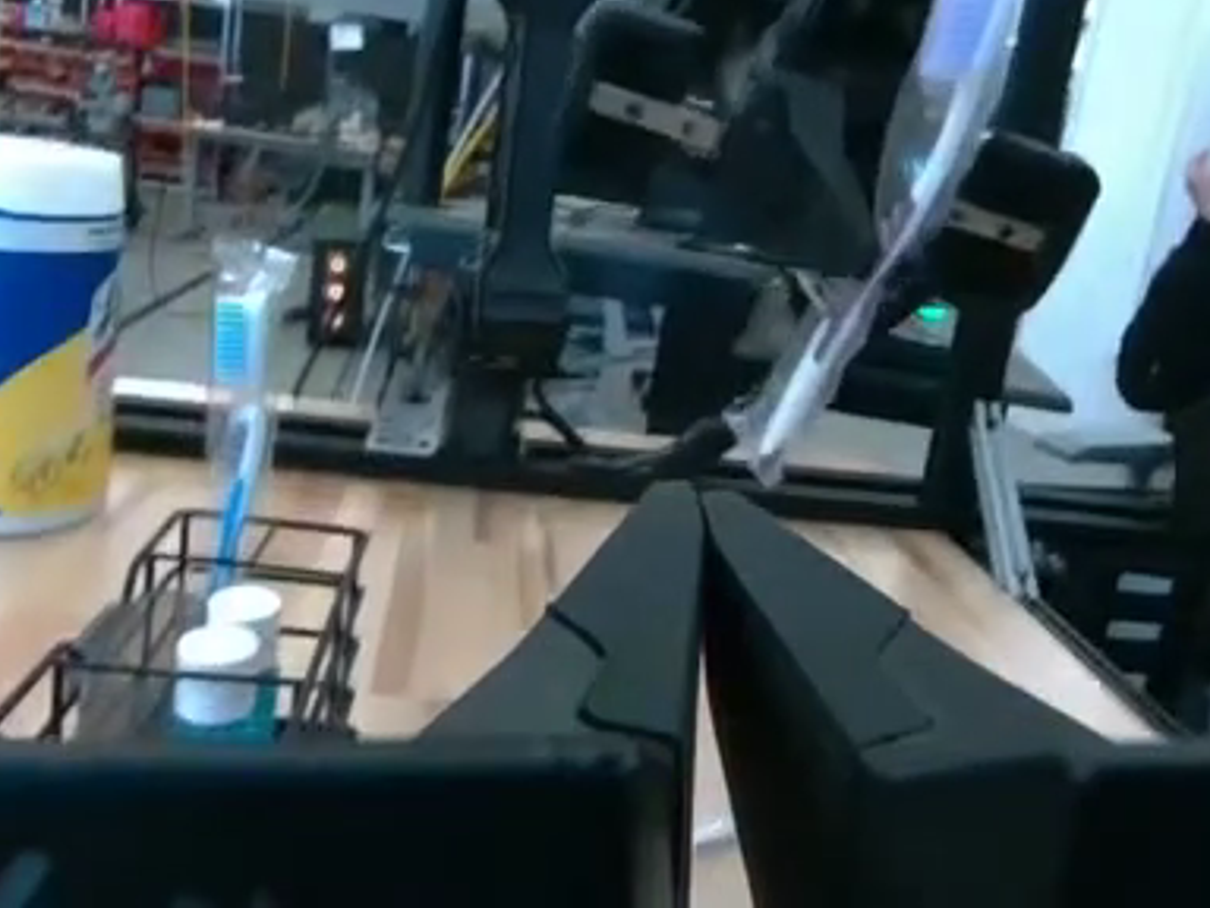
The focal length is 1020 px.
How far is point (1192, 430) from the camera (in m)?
0.922
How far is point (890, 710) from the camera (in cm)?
6.1
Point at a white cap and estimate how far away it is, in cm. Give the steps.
Position in the image: (212, 651)
Edges: (214, 722), (220, 627)
Apparent size = √((220 − 214)² + (722 − 627)²) = 95 px
Real size ≈ 2.8 cm
Distance = focal length × real size ÷ apparent size = 1020 × 2.8 ÷ 95 = 30.1 cm
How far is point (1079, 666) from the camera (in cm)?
64.4
